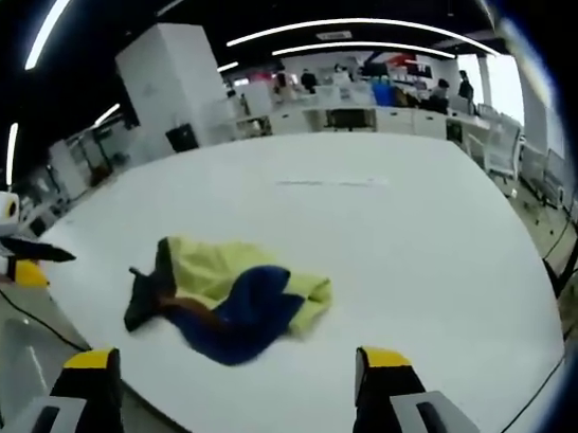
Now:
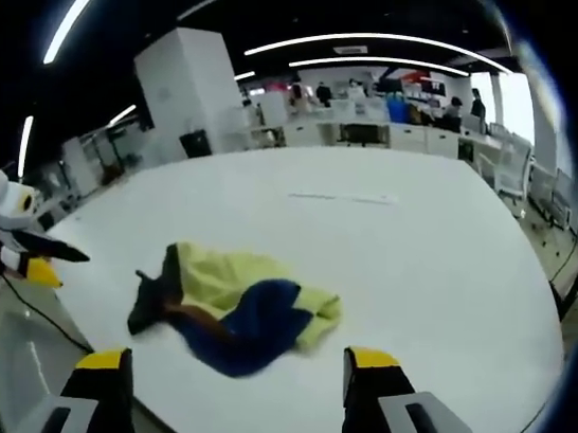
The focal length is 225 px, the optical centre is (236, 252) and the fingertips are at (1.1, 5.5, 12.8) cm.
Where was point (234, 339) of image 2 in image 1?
[227, 327]
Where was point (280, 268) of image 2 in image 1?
[268, 254]
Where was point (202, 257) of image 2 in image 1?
[193, 249]
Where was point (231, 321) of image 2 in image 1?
[223, 309]
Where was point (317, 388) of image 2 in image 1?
[312, 371]
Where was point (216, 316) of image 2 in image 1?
[209, 306]
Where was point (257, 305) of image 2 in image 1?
[250, 293]
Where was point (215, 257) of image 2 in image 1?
[205, 249]
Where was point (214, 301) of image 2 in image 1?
[206, 291]
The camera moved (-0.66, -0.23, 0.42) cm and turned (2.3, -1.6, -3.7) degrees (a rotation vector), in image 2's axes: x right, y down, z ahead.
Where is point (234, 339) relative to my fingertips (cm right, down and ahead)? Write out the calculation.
Match in image 1: (227, 327)
Lens distortion: small
Without the rotation = (227, 327) rotated by (-2.3, 1.6, 3.7) degrees = (228, 337)
Parallax in x = 228 - 234 = -6 px, too small to triangulate
Depth by eye ~ 24.0 cm
Right of the camera ~ -0.2 cm
Down from the camera ~ 9.8 cm
From the fingertips = (right, down, depth) - fingertips = (-0.2, 9.8, 24.0) - (1.1, 5.5, 12.8) = (-1.3, 4.3, 11.2) cm
Would closing now pinch that exact spot? no
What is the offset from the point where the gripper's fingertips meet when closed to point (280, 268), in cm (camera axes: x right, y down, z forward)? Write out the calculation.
Match in image 1: (268, 254)
Lens distortion: small
Without the rotation = (268, 254) rotated by (-2.3, 1.6, 3.7) degrees = (274, 265)
Parallax in x = 274 - 280 = -6 px, too small to triangulate
Depth by eye ~ 29.4 cm
Right of the camera = (x - centre x) * depth / focal length = (280 - 236) * 29.4 / 225 = 5.7 cm
Down from the camera = (y - centre y) * depth / focal length = (268 - 252) * 29.4 / 225 = 2.1 cm
From the fingertips = (right, down, depth) - fingertips = (5.7, 2.1, 29.4) - (1.1, 5.5, 12.8) = (4.6, -3.4, 16.6) cm
Would closing now pinch that exact spot? no
